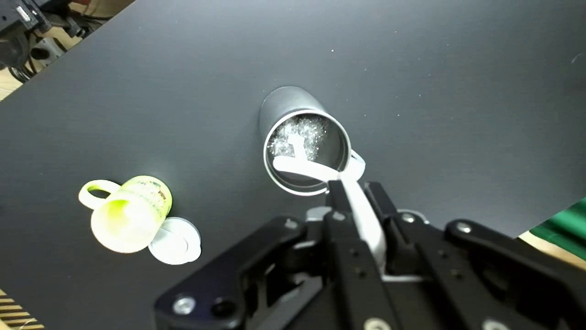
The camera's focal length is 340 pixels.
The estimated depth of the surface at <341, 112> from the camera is 54.5 centimetres.
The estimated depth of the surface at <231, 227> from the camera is 59.1 centimetres.
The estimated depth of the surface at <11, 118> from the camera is 50.6 centimetres.
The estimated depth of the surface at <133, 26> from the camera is 48.2 centimetres.
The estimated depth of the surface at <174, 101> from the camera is 51.7 centimetres.
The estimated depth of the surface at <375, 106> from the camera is 54.7 centimetres.
